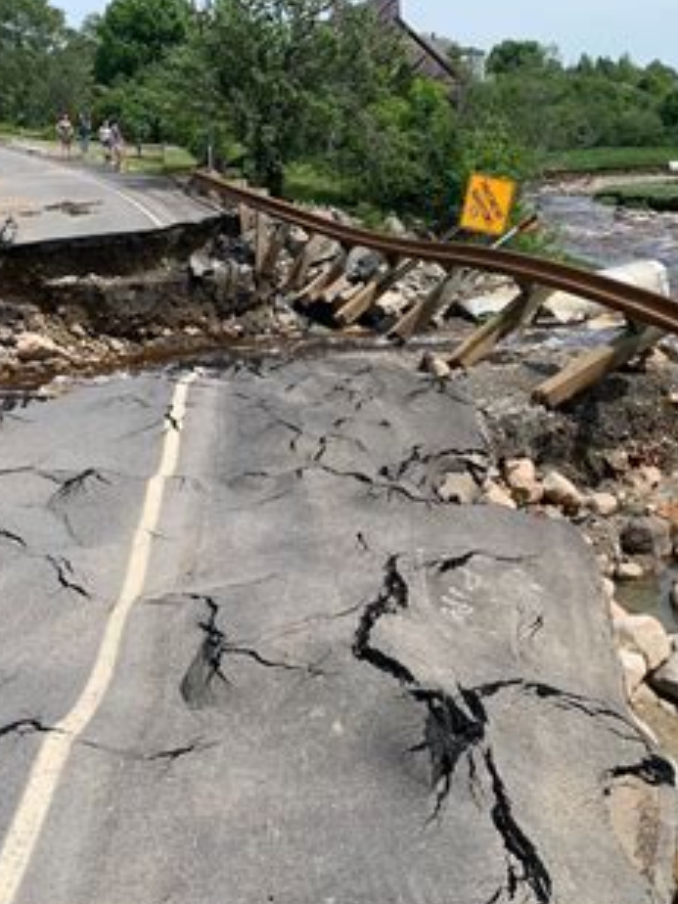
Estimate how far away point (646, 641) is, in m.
5.398
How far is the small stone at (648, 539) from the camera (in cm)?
720.3
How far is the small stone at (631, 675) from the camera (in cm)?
520.7
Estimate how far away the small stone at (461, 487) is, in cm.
705.3
